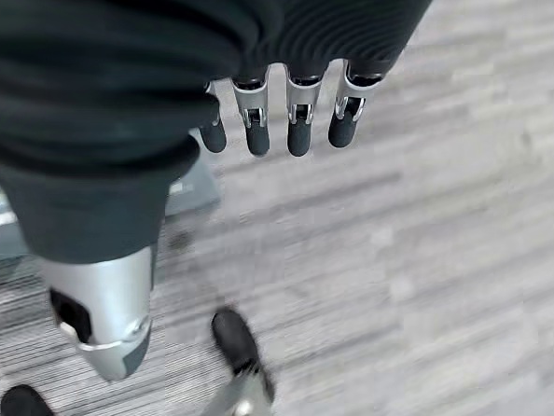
(1) Which is the more distant of the surface at (301, 148) and the surface at (491, 384)?
[A] the surface at (491, 384)
[B] the surface at (301, 148)
Solution: [A]
(2) What's the camera's distance to the surface at (180, 262)?
[A] 53.9 cm
[B] 107.1 cm
[C] 38.2 cm
[D] 76.0 cm
Solution: [A]
(3) How much farther from the viewer is the surface at (267, 275) than the surface at (112, 258)?
[A] 91.4 cm
[B] 48.5 cm
[C] 25.8 cm
Solution: [B]
(4) Where along the depth axis is the surface at (401, 406), counting from the camera?
[A] 75.7 cm
[B] 158.3 cm
[C] 109.5 cm
[D] 52.3 cm
Solution: [D]
(5) Using depth, how far is the surface at (180, 262) from the surface at (267, 275)?
[A] 11.3 cm
[B] 16.4 cm
[C] 5.3 cm
[D] 7.7 cm
Solution: [B]
(6) Tell me if the surface at (325, 157) is beyond 100 cm from the camera.
[A] Yes
[B] No
Solution: [B]
